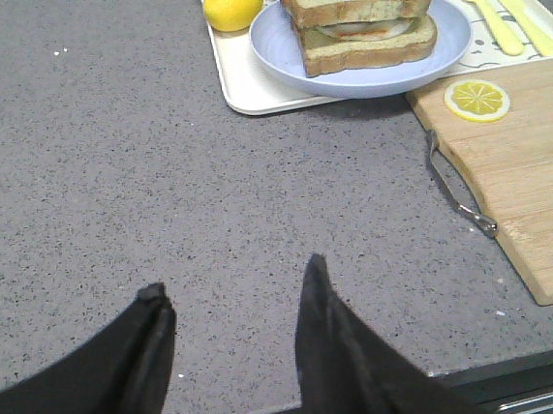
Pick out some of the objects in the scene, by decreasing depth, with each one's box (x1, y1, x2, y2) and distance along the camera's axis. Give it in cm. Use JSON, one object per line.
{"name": "blue plate", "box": [250, 0, 472, 99], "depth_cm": 52.3}
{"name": "yellow-green utensil", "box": [466, 0, 524, 55], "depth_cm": 51.1}
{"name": "white cutting board", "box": [207, 0, 553, 115], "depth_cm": 50.5}
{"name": "sandwich", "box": [281, 0, 437, 77], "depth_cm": 48.8}
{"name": "lemon slice", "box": [445, 79, 510, 122], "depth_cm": 44.3}
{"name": "wooden cutting board", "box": [407, 59, 553, 306], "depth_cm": 39.6}
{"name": "metal utensil handle", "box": [427, 130, 498, 238], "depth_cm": 36.7}

